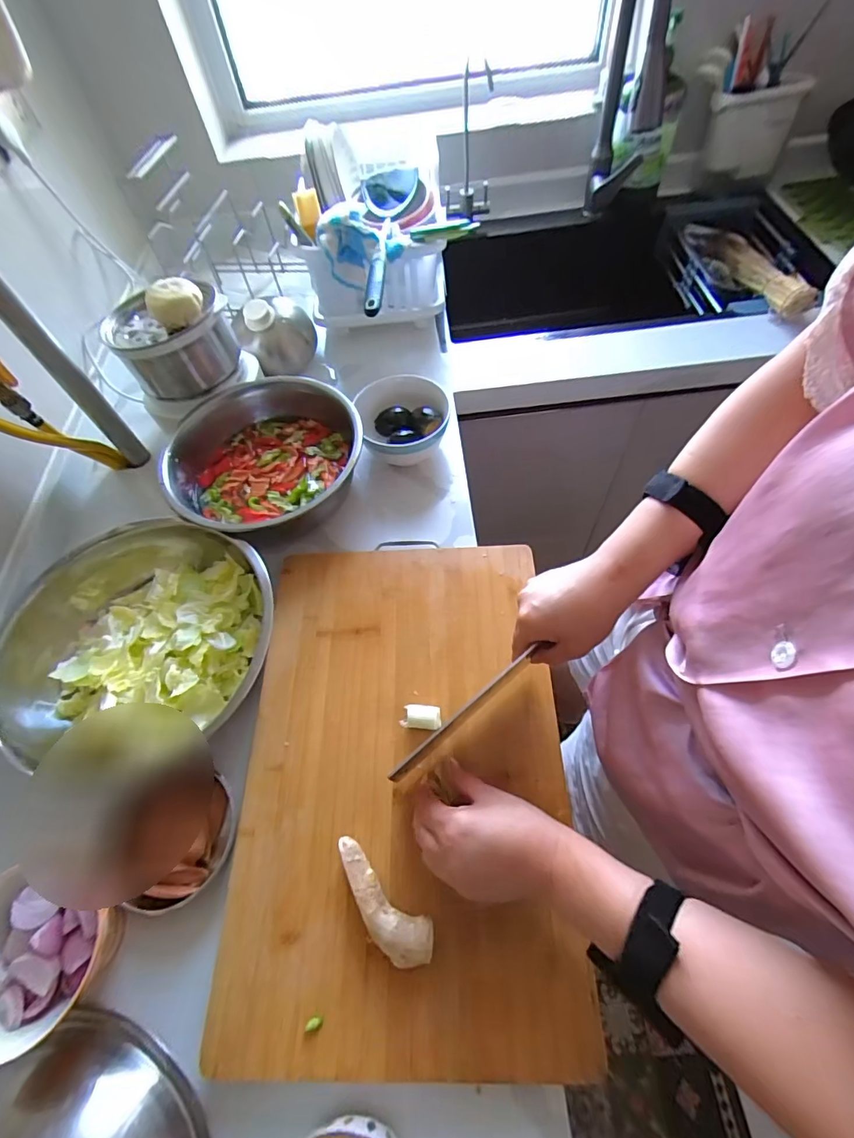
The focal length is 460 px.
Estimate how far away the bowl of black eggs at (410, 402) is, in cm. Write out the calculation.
Edge pixels: (354, 406), (449, 406)
Physical span ≈ 13.9 cm
Span in pixels = 449 - 354 = 95 px
Depth = focal length × physical span / span in pixels = 460 × 13.9 / 95 = 67.3 cm
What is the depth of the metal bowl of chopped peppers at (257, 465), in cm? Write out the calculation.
Edge pixels: (161, 457), (359, 456)
Physical span ≈ 27.2 cm
Span in pixels = √((359 - 161)² + (457 - 456)²) = 198 px
Depth = focal length × physical span / span in pixels = 460 × 27.2 / 198 = 63.2 cm
